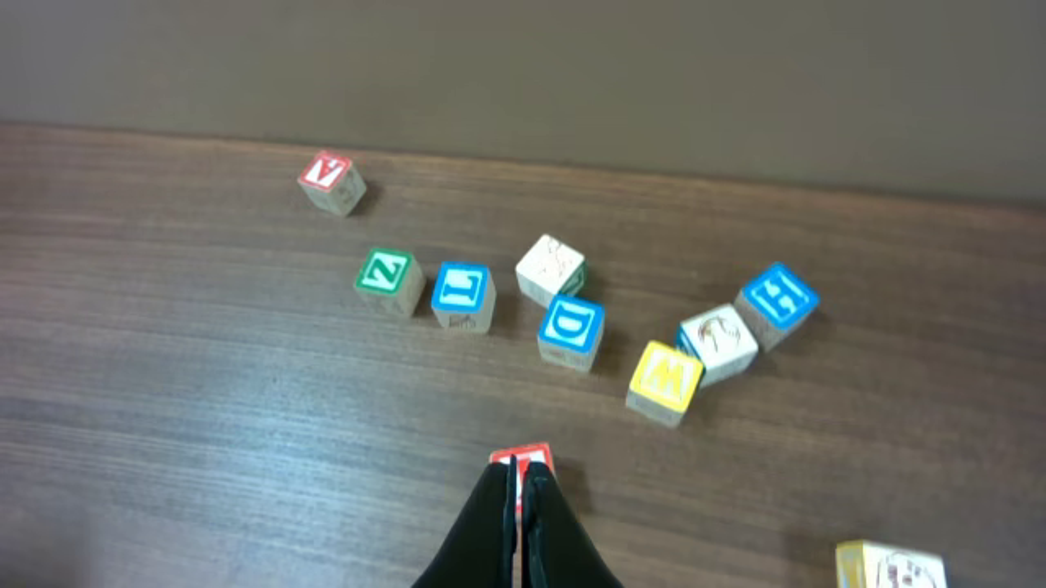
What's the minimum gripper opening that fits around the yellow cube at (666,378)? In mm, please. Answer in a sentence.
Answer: Width-wise, the yellow cube at (666,378) comes in at 30 millimetres.
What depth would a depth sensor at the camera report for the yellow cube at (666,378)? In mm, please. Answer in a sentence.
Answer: The depth of the yellow cube at (666,378) is 271 millimetres.
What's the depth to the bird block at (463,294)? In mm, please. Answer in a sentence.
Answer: The bird block at (463,294) appears at a camera distance of 310 millimetres.
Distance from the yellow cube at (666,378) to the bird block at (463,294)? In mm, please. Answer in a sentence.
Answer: Measured point to point, the bird block at (463,294) and the yellow cube at (666,378) are 122 millimetres apart.
